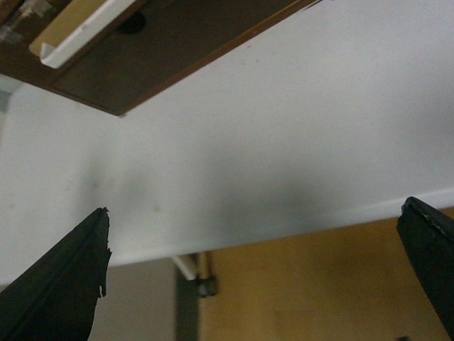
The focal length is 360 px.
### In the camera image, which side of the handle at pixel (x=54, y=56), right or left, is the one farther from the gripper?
left

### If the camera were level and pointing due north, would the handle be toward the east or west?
west

